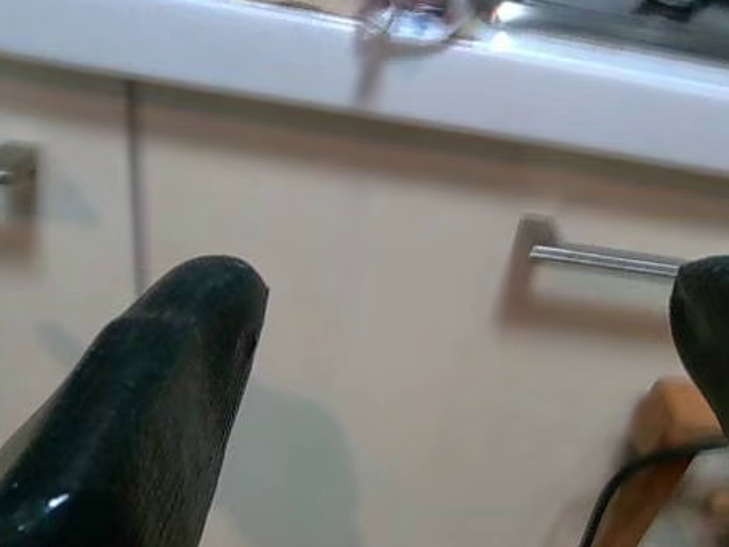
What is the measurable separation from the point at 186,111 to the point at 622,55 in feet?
0.672

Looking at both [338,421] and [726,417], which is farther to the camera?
[338,421]

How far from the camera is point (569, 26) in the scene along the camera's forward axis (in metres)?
0.306

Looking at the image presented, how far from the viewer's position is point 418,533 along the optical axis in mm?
455

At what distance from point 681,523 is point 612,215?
0.221m

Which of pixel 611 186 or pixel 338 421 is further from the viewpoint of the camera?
pixel 338 421

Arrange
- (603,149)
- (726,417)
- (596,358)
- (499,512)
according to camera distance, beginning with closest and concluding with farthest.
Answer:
(726,417), (603,149), (596,358), (499,512)

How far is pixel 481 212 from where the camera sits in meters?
0.319

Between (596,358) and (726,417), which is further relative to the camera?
(596,358)

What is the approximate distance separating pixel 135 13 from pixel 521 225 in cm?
20.0

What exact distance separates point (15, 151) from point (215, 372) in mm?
292

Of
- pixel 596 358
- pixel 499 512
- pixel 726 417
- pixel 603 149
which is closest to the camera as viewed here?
pixel 726 417

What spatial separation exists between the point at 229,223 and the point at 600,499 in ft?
0.938

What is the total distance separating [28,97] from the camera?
1.016 ft

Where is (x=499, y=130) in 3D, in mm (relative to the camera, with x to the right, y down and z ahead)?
(60, -64, 285)

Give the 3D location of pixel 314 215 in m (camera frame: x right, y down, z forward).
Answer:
(-0.025, -0.029, 0.330)

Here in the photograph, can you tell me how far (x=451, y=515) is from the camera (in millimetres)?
442

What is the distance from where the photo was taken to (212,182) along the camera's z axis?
1.070 ft

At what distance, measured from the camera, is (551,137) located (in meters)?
0.285

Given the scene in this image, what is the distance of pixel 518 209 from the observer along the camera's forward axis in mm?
316

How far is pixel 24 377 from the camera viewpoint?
0.409 metres

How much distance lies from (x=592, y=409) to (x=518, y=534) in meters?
0.121

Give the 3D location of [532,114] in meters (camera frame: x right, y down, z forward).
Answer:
(0.074, -0.070, 0.280)
